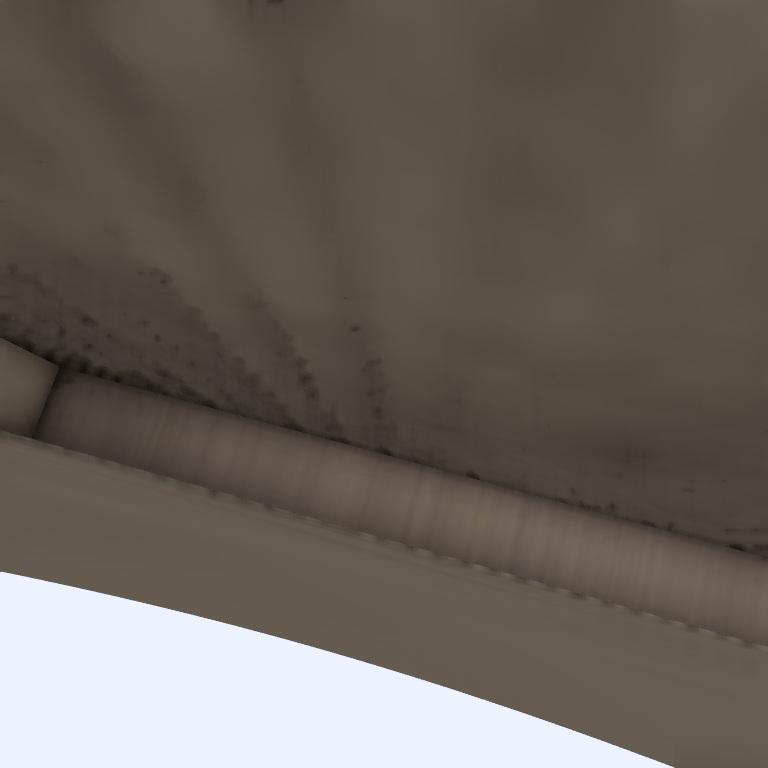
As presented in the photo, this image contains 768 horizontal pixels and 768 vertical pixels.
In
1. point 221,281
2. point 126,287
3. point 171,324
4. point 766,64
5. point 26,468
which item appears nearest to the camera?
point 26,468

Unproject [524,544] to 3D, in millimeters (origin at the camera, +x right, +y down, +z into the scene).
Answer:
(171, 196, 820)

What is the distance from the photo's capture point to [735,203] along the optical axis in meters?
0.160

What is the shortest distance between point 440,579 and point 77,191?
9.67 inches

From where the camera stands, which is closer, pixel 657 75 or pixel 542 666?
pixel 542 666

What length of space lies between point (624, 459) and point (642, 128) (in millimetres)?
372

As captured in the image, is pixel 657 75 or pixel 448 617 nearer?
pixel 448 617

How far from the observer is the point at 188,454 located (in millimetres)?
865

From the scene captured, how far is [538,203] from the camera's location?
0.184 m

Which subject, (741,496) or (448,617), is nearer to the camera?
(448,617)

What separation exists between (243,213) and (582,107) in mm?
138

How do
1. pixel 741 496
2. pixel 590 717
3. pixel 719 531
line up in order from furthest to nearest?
pixel 719 531 → pixel 741 496 → pixel 590 717

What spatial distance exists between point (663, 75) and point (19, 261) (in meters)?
0.388

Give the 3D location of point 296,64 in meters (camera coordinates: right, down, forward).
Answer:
(-0.020, -0.074, 0.155)

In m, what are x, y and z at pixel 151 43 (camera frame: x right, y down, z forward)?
(-0.056, -0.082, 0.162)

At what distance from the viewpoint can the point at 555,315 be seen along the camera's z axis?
25.8 cm

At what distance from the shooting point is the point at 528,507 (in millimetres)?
830

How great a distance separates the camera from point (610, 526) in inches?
32.29

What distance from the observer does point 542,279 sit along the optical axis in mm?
230

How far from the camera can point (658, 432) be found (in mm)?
383

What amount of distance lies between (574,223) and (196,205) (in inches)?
5.46

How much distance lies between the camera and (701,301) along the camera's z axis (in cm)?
21.4
